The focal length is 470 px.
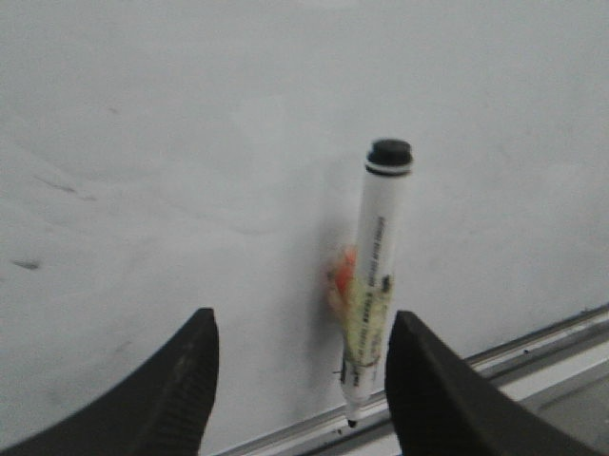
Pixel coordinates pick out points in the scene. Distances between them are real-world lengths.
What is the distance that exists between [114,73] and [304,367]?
136 millimetres

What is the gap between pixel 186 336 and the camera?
94 mm

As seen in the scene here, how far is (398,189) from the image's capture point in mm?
157

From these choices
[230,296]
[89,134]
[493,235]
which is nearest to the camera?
[89,134]

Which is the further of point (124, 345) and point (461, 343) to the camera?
point (461, 343)

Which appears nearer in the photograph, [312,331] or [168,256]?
[168,256]

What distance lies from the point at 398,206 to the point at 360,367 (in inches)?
2.65

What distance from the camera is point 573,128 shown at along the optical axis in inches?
8.27

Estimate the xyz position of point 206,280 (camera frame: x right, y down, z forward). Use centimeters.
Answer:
(-3.4, 2.4, 15.9)

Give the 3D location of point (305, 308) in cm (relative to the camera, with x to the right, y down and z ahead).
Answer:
(0.0, 3.9, 18.6)

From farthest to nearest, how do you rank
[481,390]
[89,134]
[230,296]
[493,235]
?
[493,235] → [230,296] → [89,134] → [481,390]

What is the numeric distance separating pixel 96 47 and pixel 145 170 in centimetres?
3.5

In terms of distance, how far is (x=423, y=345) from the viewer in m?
0.094

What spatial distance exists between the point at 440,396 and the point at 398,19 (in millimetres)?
117

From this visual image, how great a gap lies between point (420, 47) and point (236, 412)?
15.7cm

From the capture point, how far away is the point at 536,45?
0.182 metres

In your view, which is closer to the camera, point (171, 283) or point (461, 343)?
point (171, 283)

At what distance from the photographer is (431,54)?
0.163 meters

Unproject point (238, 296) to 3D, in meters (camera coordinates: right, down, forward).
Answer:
(-0.024, 0.032, 0.168)

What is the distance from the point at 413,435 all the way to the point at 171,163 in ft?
0.314

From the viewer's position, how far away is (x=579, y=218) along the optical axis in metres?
0.244

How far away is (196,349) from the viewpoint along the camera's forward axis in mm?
91

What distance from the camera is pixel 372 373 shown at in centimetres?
18.8
